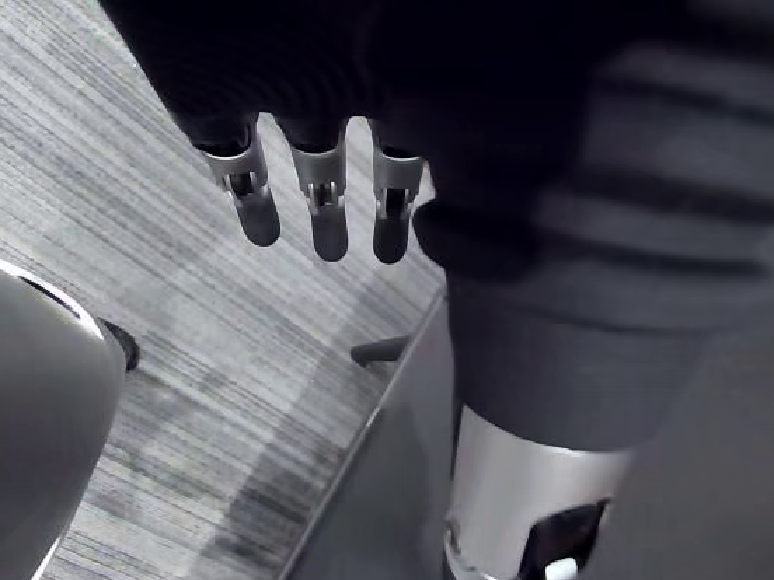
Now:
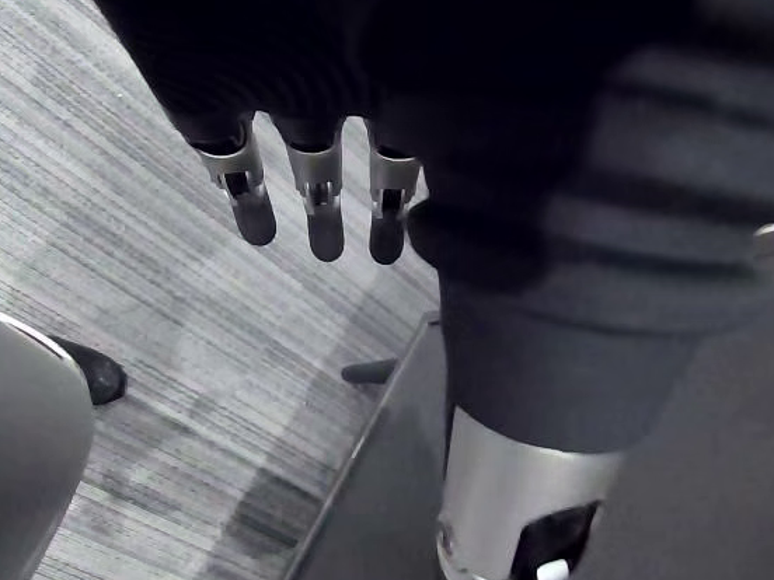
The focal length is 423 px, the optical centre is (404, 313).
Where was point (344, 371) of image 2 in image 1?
[352, 351]
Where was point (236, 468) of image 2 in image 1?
[245, 443]
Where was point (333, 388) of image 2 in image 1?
[341, 367]
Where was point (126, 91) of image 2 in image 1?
hidden
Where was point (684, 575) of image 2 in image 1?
[720, 516]
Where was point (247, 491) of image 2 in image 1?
[255, 466]
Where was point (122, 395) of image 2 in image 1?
[134, 367]
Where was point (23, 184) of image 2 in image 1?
[37, 152]
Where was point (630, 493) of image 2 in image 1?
[661, 444]
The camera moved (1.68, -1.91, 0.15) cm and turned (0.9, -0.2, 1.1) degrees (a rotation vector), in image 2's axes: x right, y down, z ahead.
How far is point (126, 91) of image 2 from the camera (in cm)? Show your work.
Same point in image 1: hidden, so can't triangulate
Depth by eye ≈ 54.0 cm
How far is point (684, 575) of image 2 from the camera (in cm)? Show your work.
Same point in image 1: (720, 516)
Lens distortion: small
Without the rotation = (720, 516) rotated by (-0.9, 0.2, -1.1) degrees = (729, 519)
Shift in y = 519 - 575 = -56 px
Pixels from centre = 519 - 313 = 206 px
Depth = (focal length * move down - pixels from centre * move ahead) / shift = (423 * (-1.91) - 206 * 0.15) / (-56) = (-807.93 - 30.9) / (-56) = -838.83 / (-56) = 15.0 cm
